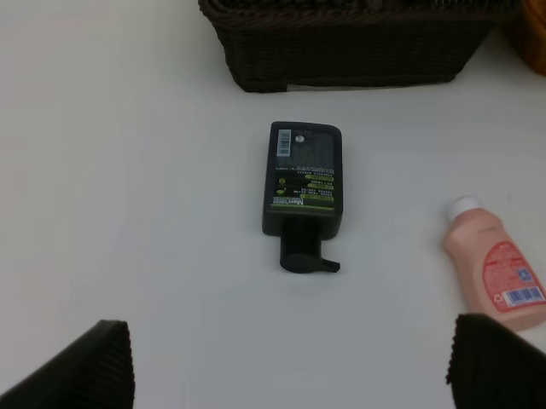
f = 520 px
If the gripper had to move its fingertip point to the pink bottle, what x, y, z displacement in centimetres along the camera axes (x right, y down, z forward) would that be?
(15.8, 2.6, 25.2)
